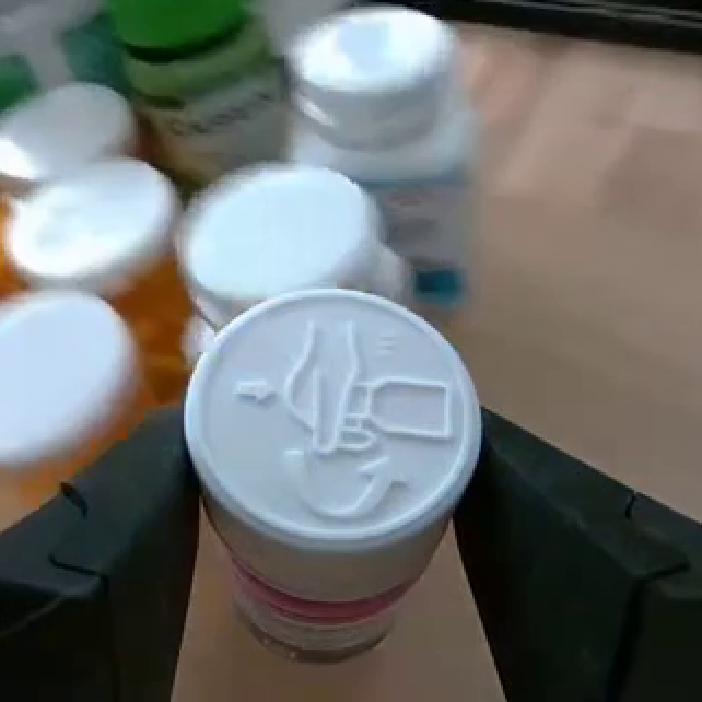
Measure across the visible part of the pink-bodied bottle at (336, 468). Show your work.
Physical size: about 3.6 cm
Edge pixels: (205, 507), (480, 427)
Apparent size = sqrt((480 - 205)^2 + (507 - 427)^2) = 286 px
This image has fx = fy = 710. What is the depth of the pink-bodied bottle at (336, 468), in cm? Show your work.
Depth = focal length * physical size / apparent size = 710 * 3.6 / 286 = 8.9 cm
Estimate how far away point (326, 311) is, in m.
0.097
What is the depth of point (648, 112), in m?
0.455
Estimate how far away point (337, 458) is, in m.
0.086
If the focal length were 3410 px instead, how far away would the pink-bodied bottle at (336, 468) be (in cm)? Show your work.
Depth = focal length * physical size / apparent size = 3410 * 3.6 / 286 = 42.9 cm
